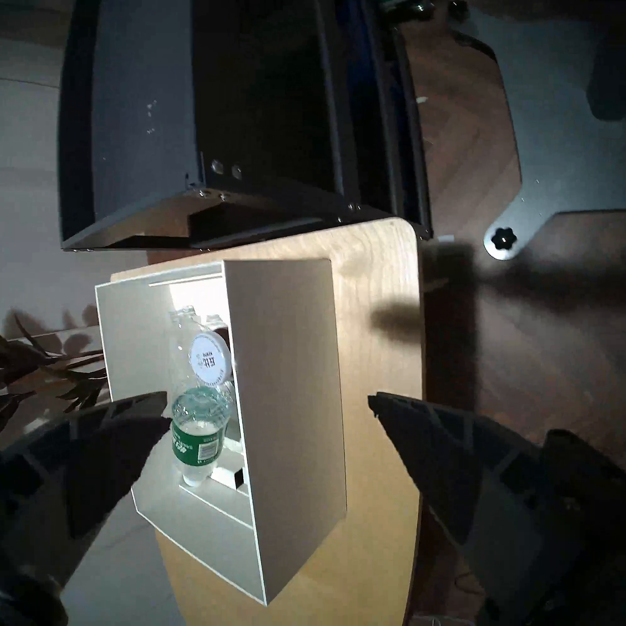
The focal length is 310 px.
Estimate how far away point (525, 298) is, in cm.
76.5
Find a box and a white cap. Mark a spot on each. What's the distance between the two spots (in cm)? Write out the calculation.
Box: pixel (258, 527), depth ≈ 21.3 cm
White cap: pixel (210, 357), depth ≈ 29.5 cm
Offset in the image plane ≈ 12.6 cm
Depth offset = 29.5 − 21.3 = 8.2 cm
Straight-line distance = √(offset in the image plane² + depth offset²) = √(12.6² + 8.2²) = 15.0 cm
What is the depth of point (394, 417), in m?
0.099
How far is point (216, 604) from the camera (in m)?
0.564
